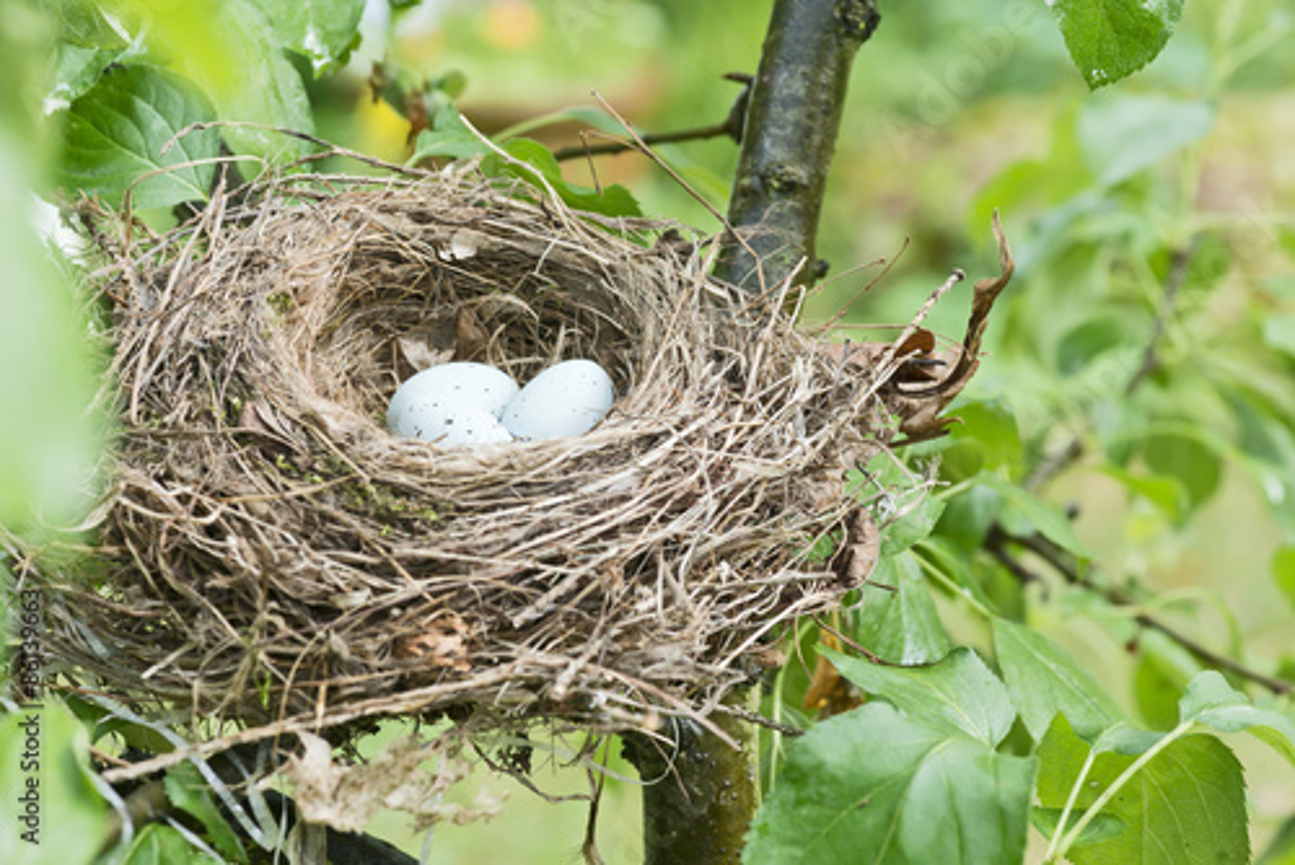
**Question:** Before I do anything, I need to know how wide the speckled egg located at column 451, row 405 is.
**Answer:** 1.7cm

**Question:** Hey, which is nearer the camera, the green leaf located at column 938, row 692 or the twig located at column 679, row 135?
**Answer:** The green leaf

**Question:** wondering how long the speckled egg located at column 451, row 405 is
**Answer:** 2.8cm

